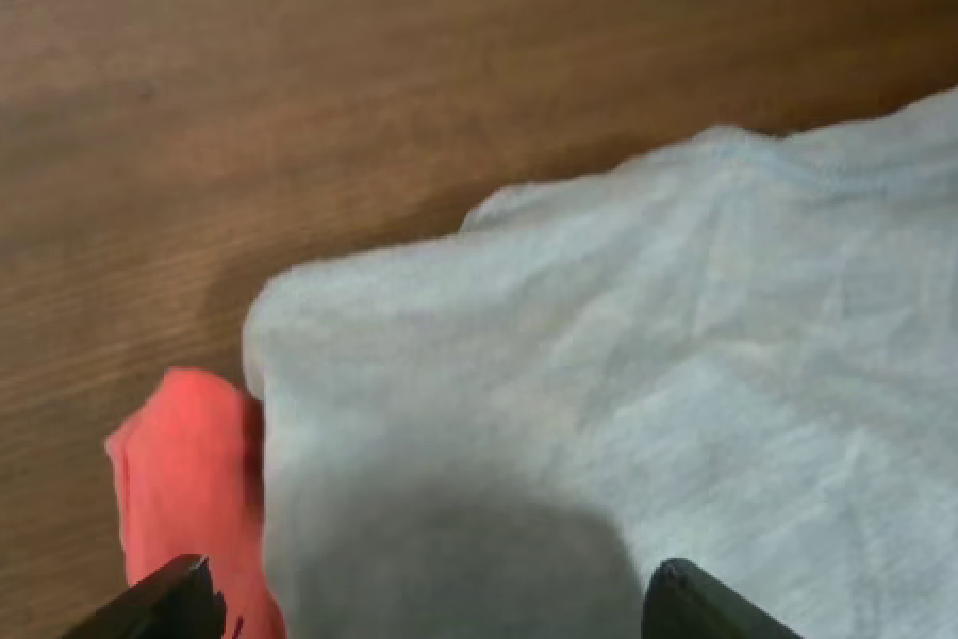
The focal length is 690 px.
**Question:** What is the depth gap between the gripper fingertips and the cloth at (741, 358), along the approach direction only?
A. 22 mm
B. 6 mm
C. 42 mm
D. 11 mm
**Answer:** C.

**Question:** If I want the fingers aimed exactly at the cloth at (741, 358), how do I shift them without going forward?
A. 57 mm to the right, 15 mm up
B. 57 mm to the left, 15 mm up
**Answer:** A.

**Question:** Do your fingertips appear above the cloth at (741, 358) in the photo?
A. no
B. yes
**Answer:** A.

